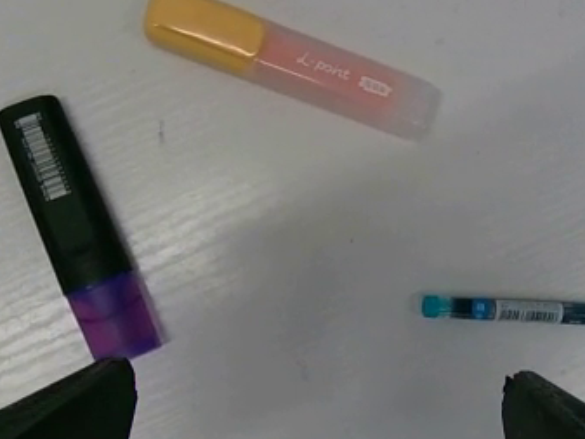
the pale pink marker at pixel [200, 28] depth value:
10.1 inches
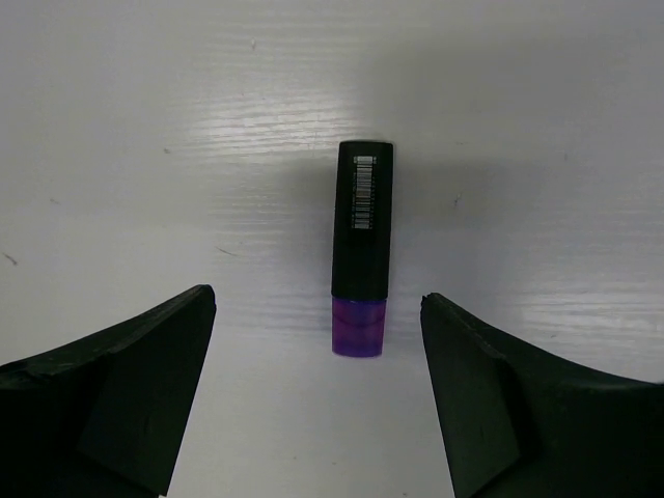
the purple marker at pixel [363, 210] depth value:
7.2 inches
